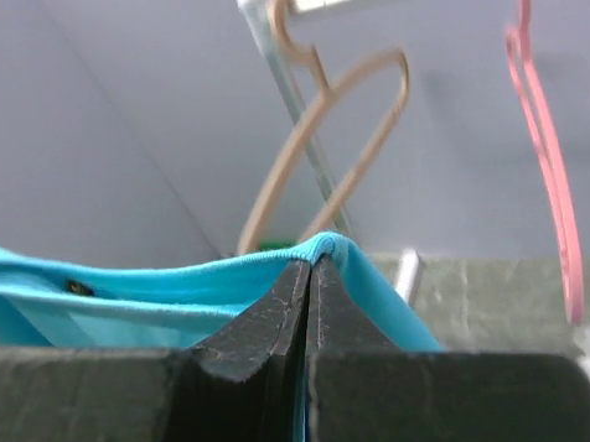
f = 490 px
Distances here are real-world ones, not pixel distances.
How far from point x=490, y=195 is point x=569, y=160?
~0.133 metres

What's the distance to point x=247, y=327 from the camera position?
That's 0.089 metres.

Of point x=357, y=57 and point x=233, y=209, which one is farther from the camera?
Point x=233, y=209 is deeper.

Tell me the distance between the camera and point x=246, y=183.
0.988 metres from the camera.

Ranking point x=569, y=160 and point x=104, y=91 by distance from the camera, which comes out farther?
Point x=104, y=91 is farther.

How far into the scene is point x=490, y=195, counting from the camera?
That's 0.770 metres.

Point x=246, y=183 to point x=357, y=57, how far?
~0.381 metres

